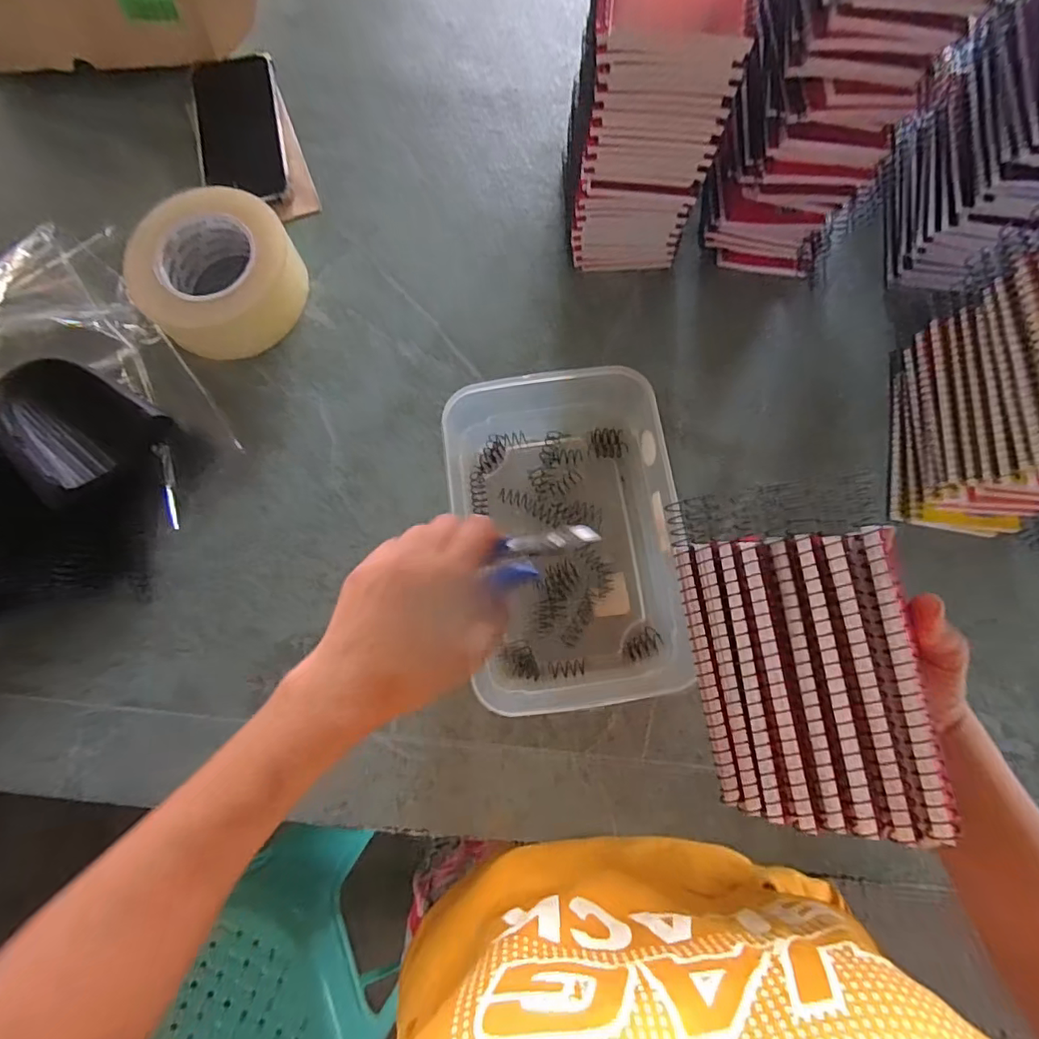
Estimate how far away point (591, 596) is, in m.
0.367
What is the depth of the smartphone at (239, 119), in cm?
52.9
